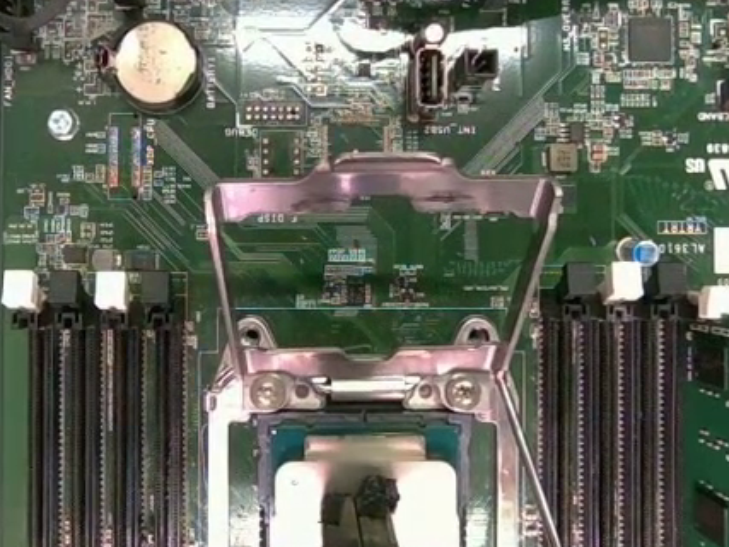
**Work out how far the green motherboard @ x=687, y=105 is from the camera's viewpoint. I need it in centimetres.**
17.0 cm

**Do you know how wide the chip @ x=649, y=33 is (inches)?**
0.5 in

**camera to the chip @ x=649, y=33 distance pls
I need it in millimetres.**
170 mm

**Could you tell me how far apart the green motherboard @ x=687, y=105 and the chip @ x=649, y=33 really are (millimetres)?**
21 mm

